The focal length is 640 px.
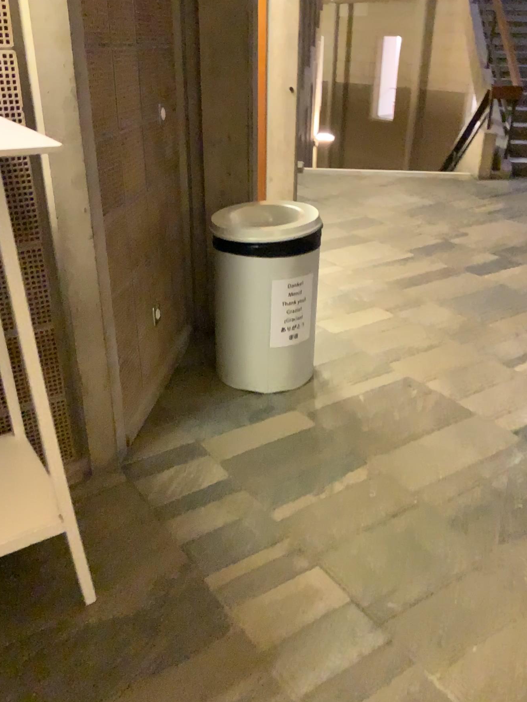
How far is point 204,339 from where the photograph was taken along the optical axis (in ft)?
10.5

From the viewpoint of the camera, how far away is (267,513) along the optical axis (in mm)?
2027

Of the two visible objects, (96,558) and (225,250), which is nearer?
(96,558)

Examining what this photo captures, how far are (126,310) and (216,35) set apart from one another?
1.24 metres

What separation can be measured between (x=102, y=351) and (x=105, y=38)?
37.5 inches

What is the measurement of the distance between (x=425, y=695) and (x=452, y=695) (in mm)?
63

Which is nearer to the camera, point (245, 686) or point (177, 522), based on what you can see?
point (245, 686)

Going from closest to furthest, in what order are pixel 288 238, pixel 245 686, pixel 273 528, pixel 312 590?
pixel 245 686 < pixel 312 590 < pixel 273 528 < pixel 288 238

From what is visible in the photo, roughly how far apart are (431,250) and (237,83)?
7.81ft

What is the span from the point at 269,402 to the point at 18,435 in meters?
1.06

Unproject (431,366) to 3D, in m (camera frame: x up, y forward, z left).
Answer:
(-0.07, 2.96, -0.78)

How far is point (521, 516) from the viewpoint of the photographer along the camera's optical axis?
203cm

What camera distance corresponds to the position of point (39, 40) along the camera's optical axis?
1.61 metres

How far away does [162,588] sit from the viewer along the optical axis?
5.71 feet

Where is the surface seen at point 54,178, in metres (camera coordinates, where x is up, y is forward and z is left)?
(0.49, 1.81, 0.59)

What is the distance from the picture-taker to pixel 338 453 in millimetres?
2333

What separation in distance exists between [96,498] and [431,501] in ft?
3.60

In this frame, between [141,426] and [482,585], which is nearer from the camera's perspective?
[482,585]

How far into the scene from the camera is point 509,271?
4.17 m

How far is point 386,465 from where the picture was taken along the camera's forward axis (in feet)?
7.44

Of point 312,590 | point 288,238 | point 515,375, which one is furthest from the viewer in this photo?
point 515,375

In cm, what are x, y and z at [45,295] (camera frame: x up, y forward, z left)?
(16, 189, 64)

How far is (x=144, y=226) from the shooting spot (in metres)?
2.42
